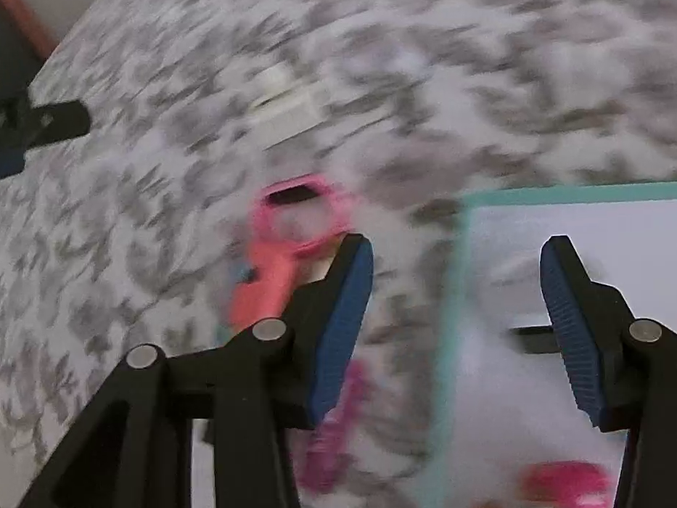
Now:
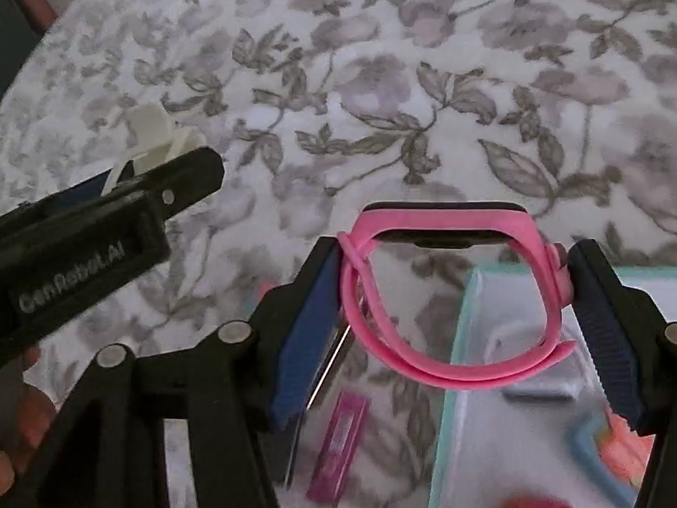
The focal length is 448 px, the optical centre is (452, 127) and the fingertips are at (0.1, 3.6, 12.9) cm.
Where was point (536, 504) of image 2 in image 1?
[558, 469]
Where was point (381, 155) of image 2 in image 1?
[372, 113]
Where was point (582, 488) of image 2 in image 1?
[611, 444]
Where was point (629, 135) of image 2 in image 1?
[624, 68]
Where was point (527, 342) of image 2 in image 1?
[530, 279]
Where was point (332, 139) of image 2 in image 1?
[323, 104]
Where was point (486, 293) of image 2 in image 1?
[483, 234]
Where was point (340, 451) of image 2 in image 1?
[333, 426]
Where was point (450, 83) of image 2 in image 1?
[439, 40]
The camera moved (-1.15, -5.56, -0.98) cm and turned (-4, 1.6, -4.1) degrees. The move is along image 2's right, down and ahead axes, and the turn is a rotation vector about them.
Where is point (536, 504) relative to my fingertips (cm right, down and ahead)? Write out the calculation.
Match in image 1: (558, 469)
Lens distortion: too large to triangulate
Depth ~ 16.3 cm
Right of the camera ~ 4.3 cm
Down from the camera ~ 19.0 cm
Offset = (right, down, depth) - fingertips = (4.3, 19.0, 16.3) - (0.1, 3.6, 12.9) = (4.2, 15.4, 3.4) cm
If I closed now, would that point be between the fingertips? no
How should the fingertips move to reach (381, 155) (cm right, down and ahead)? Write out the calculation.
Match in image 1: (372, 113)
Lens distortion: small
Corrected for the turn = (372, 113) rotated by (4, -1.6, 4.1) degrees = (361, 75)
Parallax in y = 75 - 155 = -80 px
Pixels from centre = 75 - 127 = -52 px
Depth = (focal length * move down - pixels from centre * move ahead) / parallax = (448 * (-5.56) - (-52) * (-0.98)) / (-80) = (-2490.88 - 50.96) / (-80) = -2541.84 / (-80) = 31.8 cm
Right of the camera = (x - centre x) * depth / focal length = (381 - 452) * 31.8 / 448 = -5.0 cm
Down from the camera = (y - centre y) * depth / focal length = (155 - 127) * 31.8 / 448 = 2.0 cm
Offset = (right, down, depth) - fingertips = (-5.0, 2.0, 31.8) - (0.1, 3.6, 12.9) = (-5.1, -1.6, 18.9) cm
If I closed now, would that point be between the fingertips? no
